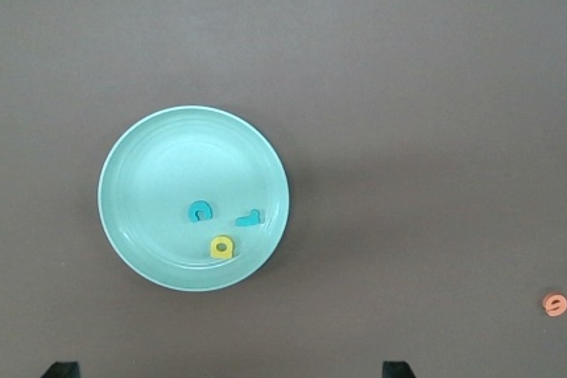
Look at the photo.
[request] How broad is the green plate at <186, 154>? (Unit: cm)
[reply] 19.7 cm
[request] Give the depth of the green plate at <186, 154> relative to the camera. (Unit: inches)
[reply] 21.4 in
